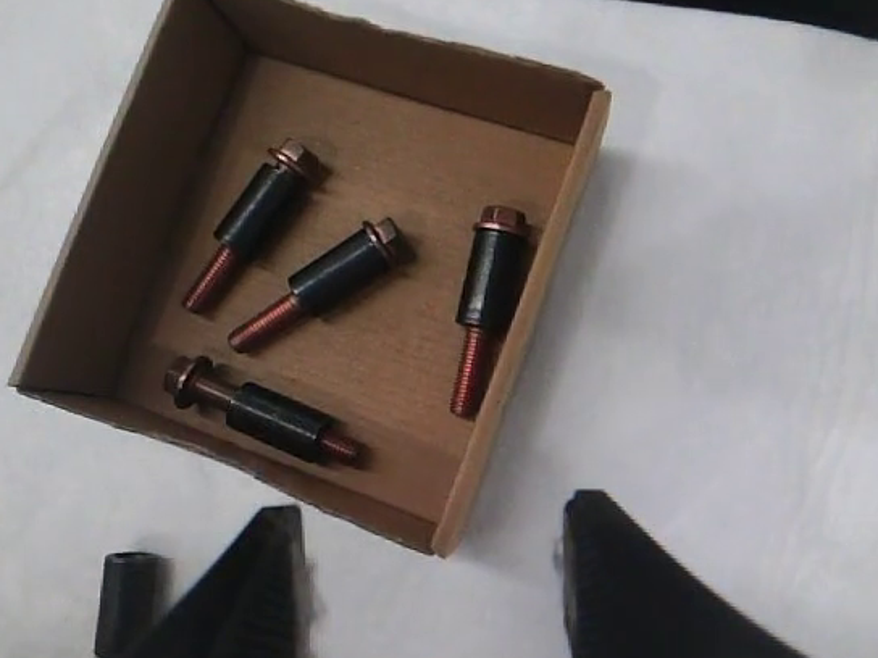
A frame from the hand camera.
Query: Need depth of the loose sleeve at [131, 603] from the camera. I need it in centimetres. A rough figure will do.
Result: about 28 centimetres
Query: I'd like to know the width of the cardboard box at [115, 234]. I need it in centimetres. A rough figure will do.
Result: about 15 centimetres
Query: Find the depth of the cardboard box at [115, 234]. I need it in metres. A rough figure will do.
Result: about 0.27 metres
